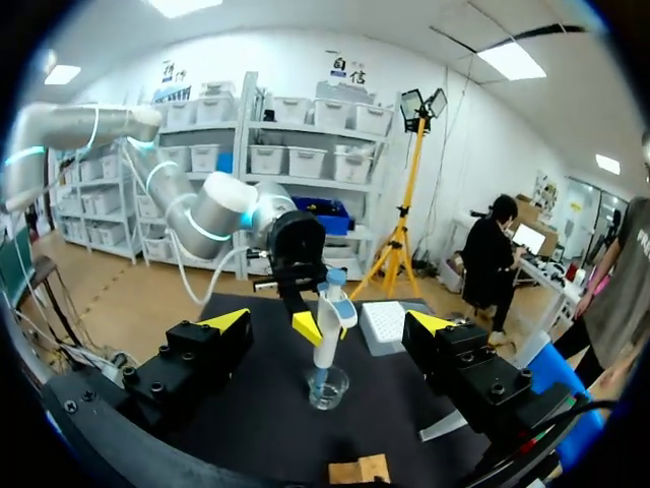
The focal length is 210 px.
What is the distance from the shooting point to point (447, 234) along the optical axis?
2.498 metres

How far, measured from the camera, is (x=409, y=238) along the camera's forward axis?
8.053 ft

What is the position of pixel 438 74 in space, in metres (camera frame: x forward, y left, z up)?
(1.727, -1.284, 1.923)

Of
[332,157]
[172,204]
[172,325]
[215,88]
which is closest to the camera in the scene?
[172,204]

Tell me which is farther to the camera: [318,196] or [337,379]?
[318,196]

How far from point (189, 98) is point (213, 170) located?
110.8 centimetres

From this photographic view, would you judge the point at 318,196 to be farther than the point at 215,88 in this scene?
Yes

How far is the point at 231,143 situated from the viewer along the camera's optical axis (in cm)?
180.0

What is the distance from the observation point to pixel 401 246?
1.686 metres

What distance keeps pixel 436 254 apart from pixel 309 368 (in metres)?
2.637

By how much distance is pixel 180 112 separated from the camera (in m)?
1.276

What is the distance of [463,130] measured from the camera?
6.619ft

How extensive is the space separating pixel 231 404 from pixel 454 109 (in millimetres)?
2993

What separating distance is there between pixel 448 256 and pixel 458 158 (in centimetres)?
123.5

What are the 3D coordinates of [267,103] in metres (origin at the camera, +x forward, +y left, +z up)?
(1.709, 0.592, 1.297)

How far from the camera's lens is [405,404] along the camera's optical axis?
31.4 centimetres

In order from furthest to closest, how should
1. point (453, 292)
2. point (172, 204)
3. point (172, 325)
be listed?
point (453, 292)
point (172, 325)
point (172, 204)

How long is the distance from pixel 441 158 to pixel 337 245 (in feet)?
5.191

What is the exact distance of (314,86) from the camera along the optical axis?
1741 millimetres

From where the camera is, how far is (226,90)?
4.312 ft

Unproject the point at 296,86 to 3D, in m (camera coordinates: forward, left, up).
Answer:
(1.721, 0.327, 1.493)

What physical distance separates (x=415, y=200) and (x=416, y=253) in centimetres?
68.6
